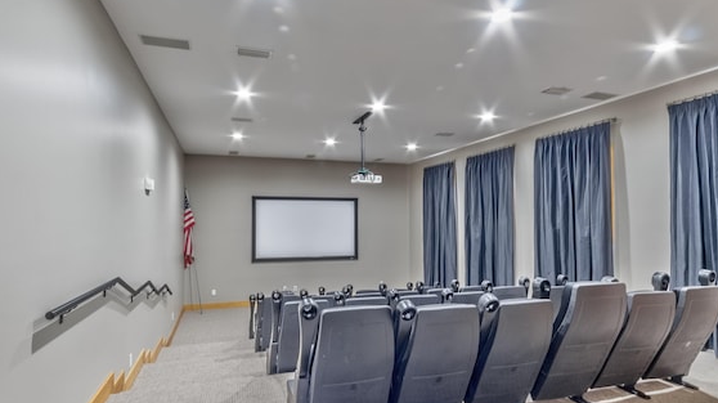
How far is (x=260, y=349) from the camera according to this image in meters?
4.83

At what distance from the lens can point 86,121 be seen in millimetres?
2552

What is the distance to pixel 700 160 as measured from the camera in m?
4.52

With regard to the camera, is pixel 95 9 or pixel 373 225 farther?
pixel 373 225

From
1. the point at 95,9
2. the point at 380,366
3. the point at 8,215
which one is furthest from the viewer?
the point at 95,9

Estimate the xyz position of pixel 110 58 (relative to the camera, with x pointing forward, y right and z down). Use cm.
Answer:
(309, -197, -113)

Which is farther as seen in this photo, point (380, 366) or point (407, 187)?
point (407, 187)

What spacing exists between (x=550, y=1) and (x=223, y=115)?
4272 millimetres

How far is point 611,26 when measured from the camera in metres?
3.36

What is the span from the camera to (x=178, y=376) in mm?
3711

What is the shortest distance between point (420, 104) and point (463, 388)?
3768mm

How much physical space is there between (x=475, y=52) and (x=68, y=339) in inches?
153

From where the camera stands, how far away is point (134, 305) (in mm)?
3745

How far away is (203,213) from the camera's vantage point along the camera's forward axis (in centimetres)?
854

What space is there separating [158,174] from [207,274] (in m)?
3.90

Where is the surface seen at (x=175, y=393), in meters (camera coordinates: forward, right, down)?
(3.27, -1.56, 1.63)

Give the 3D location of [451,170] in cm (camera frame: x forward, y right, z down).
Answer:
(866, 197, -66)

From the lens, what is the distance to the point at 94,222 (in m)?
2.67

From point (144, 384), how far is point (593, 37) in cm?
501

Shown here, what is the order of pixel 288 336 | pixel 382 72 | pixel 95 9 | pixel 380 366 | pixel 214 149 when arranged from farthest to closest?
pixel 214 149, pixel 382 72, pixel 288 336, pixel 95 9, pixel 380 366

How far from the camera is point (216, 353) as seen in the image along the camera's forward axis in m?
4.81

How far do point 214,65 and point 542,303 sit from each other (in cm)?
356

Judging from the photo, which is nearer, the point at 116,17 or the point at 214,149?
the point at 116,17
